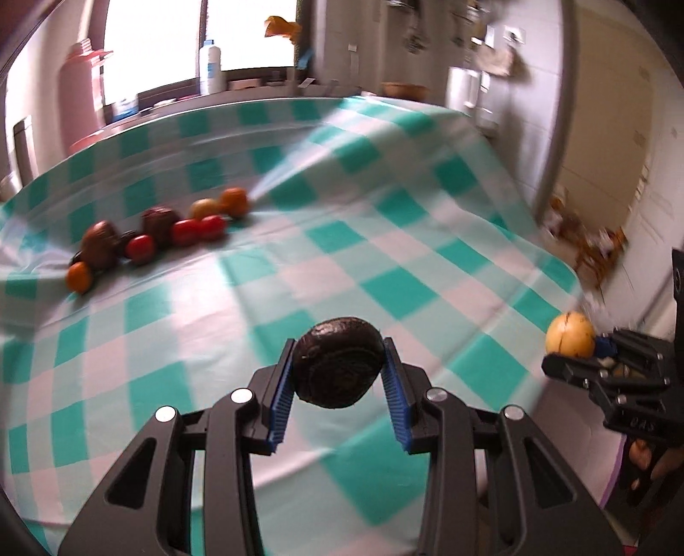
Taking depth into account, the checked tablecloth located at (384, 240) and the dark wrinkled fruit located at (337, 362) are 23.1 cm apart.
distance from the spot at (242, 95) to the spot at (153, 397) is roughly 110.3 cm
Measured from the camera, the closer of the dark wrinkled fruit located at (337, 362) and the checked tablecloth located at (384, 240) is the dark wrinkled fruit.
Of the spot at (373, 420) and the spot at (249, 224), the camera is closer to the spot at (373, 420).
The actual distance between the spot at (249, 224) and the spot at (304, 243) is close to 9.4 cm.
